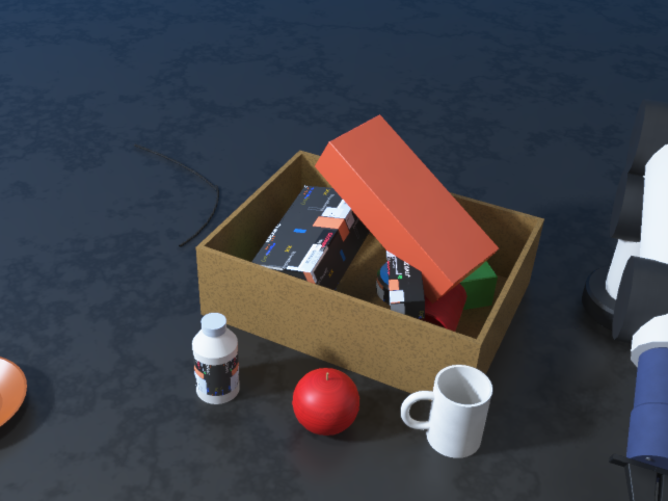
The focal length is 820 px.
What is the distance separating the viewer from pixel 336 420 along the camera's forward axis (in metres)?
0.959

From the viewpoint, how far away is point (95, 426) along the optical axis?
0.995m

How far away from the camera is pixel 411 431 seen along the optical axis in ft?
3.314

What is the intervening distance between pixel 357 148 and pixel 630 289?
15.62 inches

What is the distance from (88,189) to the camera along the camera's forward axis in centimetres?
141.7

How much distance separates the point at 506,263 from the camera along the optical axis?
49.04 inches

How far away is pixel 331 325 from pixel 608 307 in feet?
1.331

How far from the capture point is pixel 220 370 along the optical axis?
39.33 inches

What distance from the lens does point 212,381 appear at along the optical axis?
1.009 meters

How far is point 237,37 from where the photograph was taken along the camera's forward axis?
1977mm

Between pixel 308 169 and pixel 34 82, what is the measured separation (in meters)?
0.769

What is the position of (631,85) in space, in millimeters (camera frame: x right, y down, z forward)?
(667, -370, 1842)

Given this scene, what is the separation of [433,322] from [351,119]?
63.8cm

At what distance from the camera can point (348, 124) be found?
164.6 centimetres

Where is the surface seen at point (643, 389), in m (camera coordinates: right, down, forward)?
(0.325, 0.146, 0.860)

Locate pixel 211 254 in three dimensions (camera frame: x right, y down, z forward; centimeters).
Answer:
(-16.4, 0.5, 109.0)
